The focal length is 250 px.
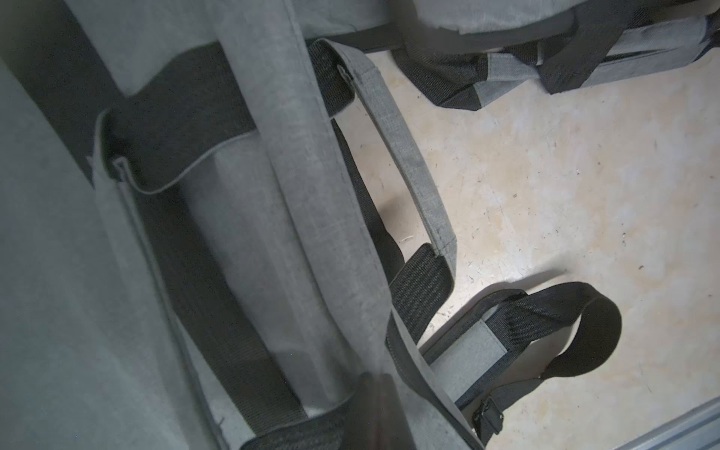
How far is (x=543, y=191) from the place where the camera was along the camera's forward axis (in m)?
0.221

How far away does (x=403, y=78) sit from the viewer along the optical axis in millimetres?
201

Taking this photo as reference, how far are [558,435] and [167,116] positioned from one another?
1.273 feet

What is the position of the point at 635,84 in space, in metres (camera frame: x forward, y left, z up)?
(0.215, -0.233, 0.116)

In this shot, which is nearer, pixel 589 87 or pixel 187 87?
pixel 187 87

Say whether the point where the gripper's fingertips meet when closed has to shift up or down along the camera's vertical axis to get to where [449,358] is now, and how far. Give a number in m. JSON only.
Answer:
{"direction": "down", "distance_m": 0.059}

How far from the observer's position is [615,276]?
0.774 feet

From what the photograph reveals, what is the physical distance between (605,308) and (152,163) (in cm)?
31.9

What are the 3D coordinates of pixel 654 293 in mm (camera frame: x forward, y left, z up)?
(240, -281, -58)

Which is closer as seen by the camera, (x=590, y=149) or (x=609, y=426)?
(x=590, y=149)

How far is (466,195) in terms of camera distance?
0.217 metres

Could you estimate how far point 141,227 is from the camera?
9.0 centimetres

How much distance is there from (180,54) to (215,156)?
0.032 metres

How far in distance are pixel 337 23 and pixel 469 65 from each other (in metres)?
0.102

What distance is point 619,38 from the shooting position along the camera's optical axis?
0.163m

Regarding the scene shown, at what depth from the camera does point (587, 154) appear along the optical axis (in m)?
0.220

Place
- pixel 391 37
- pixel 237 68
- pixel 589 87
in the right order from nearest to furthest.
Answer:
pixel 237 68 → pixel 391 37 → pixel 589 87

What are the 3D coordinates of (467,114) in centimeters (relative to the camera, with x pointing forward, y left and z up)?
(20.8, -8.7, 8.9)

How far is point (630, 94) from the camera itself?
216mm

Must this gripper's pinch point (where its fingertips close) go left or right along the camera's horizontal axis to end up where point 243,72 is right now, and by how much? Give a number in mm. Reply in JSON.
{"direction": "left", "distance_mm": 39}

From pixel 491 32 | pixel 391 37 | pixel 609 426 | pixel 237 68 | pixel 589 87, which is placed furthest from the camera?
pixel 609 426

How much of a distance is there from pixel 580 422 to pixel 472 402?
0.405 feet

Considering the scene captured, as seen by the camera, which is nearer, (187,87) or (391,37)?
(187,87)

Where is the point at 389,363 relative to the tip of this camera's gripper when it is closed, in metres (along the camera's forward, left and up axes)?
(0.004, -0.011, 0.001)

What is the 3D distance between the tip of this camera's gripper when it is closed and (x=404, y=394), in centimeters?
2.4

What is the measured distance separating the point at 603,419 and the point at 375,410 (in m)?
0.330

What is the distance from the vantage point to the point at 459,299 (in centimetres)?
22.7
